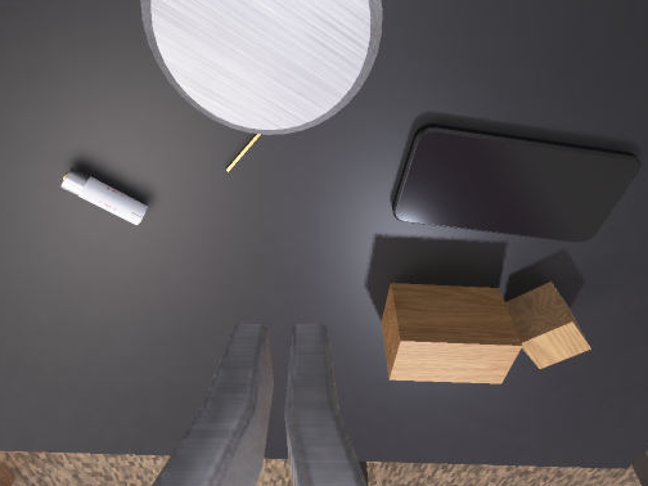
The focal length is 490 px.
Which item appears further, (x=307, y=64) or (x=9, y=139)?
(x=9, y=139)

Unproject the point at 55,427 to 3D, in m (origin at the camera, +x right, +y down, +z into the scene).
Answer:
(-0.279, 0.192, 0.506)

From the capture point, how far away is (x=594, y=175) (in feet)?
1.00

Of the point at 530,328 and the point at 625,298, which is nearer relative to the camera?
the point at 530,328

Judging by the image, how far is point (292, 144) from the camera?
0.30 metres

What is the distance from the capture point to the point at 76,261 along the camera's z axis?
0.36 m

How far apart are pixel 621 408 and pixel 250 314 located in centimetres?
39.7

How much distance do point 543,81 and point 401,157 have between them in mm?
89

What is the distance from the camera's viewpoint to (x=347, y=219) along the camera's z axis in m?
0.34

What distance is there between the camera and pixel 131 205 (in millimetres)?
312

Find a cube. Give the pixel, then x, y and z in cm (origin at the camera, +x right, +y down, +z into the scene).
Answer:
(547, 325), at (16.4, 6.1, 35.7)

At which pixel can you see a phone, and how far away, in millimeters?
(511, 184), 308 millimeters

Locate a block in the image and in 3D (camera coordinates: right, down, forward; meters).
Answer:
(448, 333), at (0.087, 0.064, 0.342)

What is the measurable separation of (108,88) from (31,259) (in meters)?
0.16

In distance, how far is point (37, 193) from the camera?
31.7 centimetres

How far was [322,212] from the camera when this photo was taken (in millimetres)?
331

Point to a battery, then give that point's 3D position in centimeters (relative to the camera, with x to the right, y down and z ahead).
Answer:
(103, 196), at (-13.8, -2.9, 30.4)

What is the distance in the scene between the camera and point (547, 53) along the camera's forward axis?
26.3 centimetres

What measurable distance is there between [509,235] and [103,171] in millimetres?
277

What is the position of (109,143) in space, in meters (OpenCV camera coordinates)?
(-0.129, -0.060, 0.294)

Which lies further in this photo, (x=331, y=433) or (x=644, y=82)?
(x=644, y=82)
